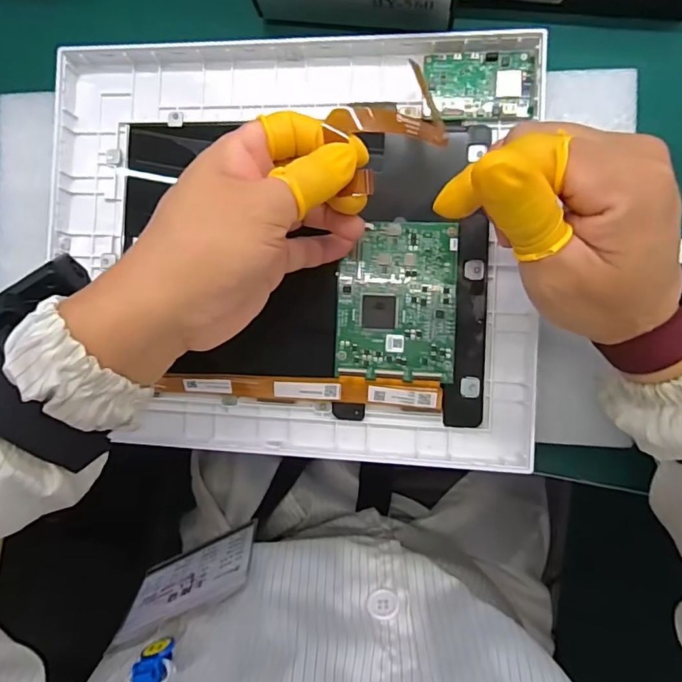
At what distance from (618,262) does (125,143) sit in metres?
0.300

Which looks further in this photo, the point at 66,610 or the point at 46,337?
the point at 66,610

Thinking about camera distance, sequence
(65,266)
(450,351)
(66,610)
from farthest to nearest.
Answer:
1. (66,610)
2. (450,351)
3. (65,266)

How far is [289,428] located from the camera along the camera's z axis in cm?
31.9

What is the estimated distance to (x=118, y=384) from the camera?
0.687 ft

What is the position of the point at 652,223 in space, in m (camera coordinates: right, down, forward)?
(0.115, -0.044, 0.189)

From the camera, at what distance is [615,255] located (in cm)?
19.4

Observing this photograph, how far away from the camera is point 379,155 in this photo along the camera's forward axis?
1.006ft

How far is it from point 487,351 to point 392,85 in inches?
6.93

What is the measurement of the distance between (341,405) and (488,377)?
0.295 ft

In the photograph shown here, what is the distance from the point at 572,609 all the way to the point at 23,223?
0.961 meters

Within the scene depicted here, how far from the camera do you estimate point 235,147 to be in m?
0.221

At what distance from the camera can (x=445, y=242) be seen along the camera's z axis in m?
0.298

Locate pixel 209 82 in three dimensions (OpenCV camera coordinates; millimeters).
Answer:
(-87, -170, 320)

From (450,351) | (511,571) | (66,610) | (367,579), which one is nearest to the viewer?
(450,351)

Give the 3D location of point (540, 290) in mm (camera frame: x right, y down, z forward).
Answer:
(81, -21, 208)

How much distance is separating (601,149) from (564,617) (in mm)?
911

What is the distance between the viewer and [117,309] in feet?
0.633

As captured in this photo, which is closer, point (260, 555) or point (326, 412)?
point (326, 412)

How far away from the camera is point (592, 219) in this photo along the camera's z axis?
0.193 m

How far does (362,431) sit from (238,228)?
160 millimetres

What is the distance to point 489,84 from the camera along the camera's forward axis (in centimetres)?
29.9
